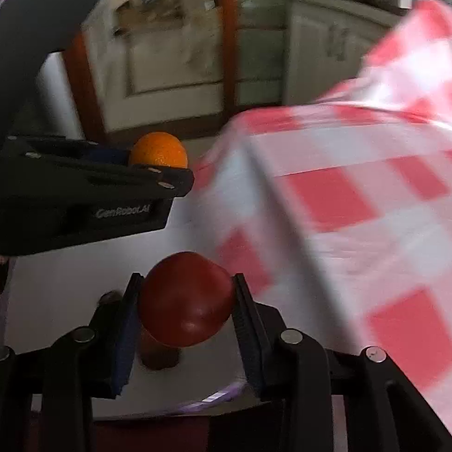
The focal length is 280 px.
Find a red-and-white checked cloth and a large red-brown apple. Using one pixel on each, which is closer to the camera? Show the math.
Red-and-white checked cloth: pixel (374, 211), depth ≈ 16.9 cm
Large red-brown apple: pixel (186, 296), depth ≈ 10.2 cm
Comparison: 10.2 < 16.9
Answer: large red-brown apple
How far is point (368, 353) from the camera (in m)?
0.064
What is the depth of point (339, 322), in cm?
12.5
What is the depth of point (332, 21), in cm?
76.0
